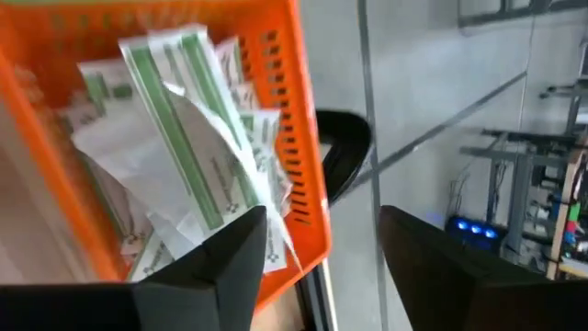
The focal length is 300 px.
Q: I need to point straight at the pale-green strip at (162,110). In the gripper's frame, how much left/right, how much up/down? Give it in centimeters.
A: left by 6.5, up by 3.5
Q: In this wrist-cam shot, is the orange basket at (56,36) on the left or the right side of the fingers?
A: left
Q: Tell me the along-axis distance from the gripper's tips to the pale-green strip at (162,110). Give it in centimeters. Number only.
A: 2.2
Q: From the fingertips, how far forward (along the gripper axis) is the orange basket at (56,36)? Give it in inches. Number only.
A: 0.6
